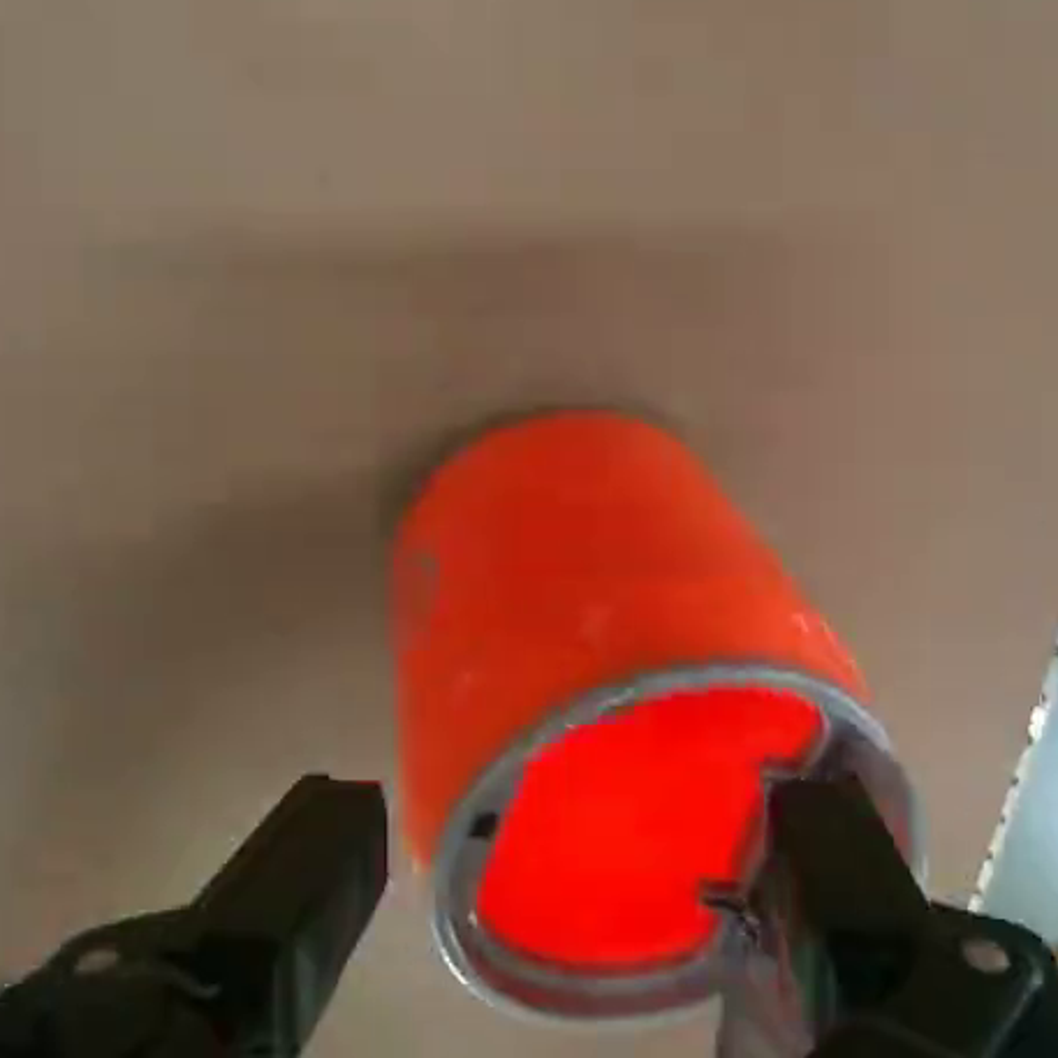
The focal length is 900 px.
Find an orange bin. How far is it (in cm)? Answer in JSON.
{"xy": [612, 654], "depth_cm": 27.2}
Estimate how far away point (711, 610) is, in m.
0.287
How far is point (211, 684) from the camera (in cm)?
45.1
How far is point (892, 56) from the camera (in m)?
0.401
